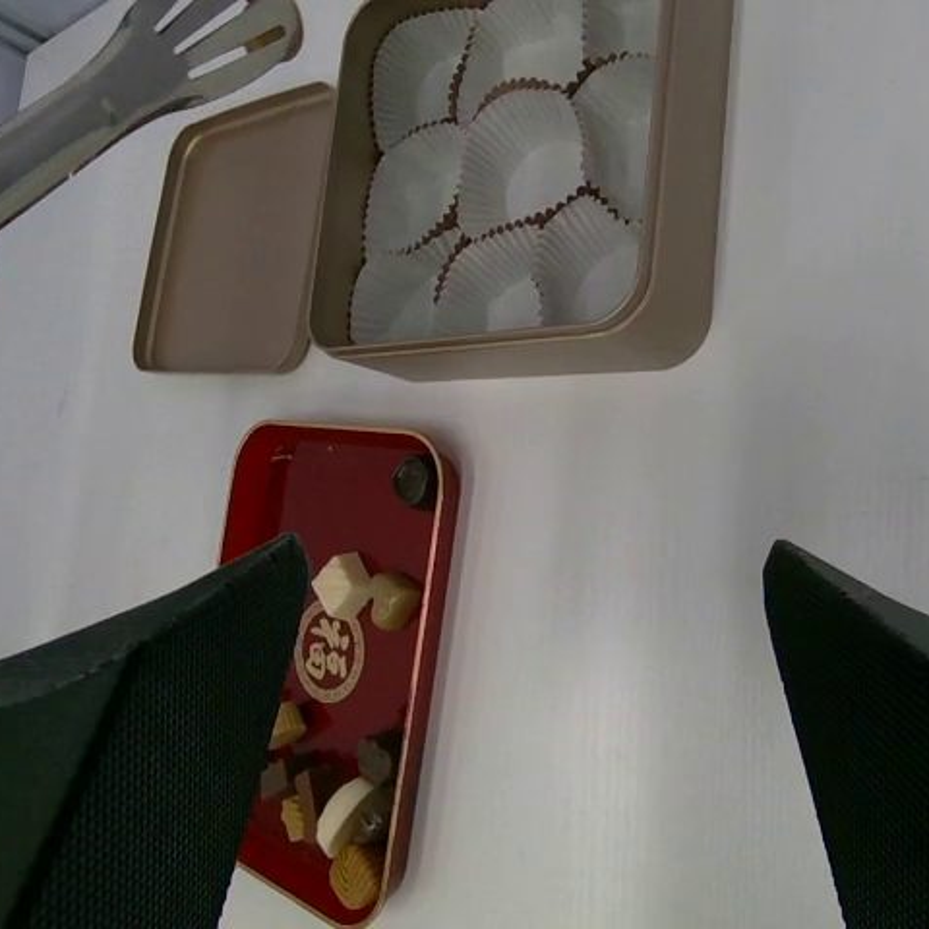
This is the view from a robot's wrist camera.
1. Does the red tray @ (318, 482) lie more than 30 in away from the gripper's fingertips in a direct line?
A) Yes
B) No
B
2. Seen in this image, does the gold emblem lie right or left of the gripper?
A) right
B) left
B
